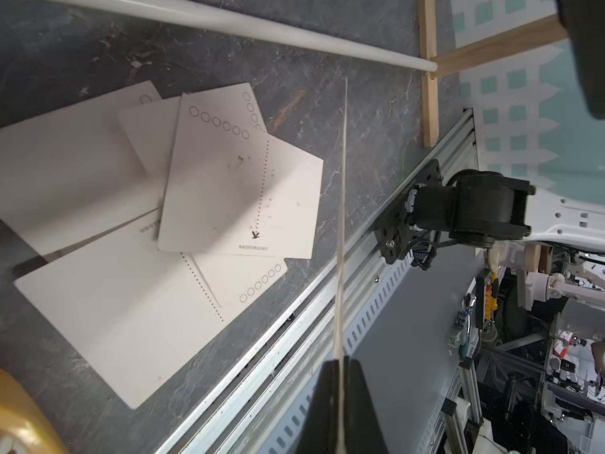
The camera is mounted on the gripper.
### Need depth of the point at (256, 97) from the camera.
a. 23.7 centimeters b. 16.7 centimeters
a

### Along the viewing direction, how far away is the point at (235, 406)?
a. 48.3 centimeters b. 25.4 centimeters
b

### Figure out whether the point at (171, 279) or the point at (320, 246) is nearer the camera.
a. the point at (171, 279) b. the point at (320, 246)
a

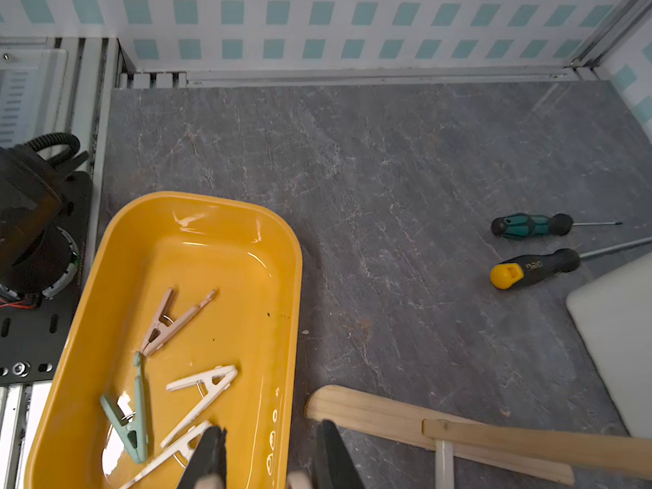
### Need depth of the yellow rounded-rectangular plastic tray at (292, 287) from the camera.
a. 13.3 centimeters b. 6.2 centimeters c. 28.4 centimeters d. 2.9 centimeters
c

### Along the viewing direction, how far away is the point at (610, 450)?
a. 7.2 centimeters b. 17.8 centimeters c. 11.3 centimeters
b

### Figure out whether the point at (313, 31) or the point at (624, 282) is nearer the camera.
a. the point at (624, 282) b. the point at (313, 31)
a

